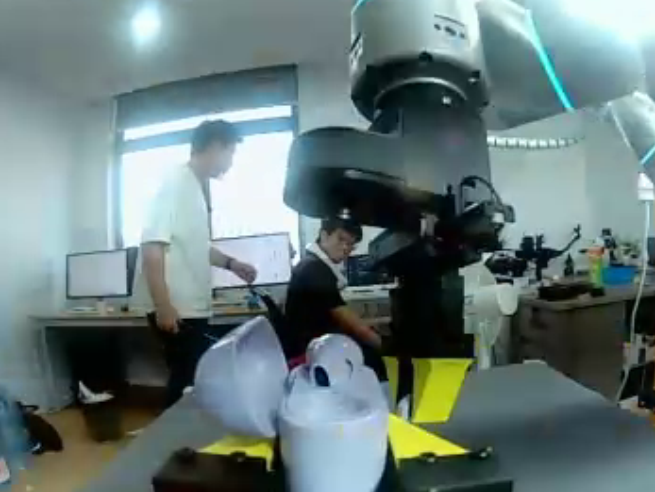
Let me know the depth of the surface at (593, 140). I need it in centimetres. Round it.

264 cm

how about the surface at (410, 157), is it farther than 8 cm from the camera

Yes

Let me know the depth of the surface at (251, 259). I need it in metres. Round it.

2.59 m

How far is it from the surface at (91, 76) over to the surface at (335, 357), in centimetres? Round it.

332 cm

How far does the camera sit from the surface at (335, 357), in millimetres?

97 mm

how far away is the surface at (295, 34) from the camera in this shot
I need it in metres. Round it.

2.55 m

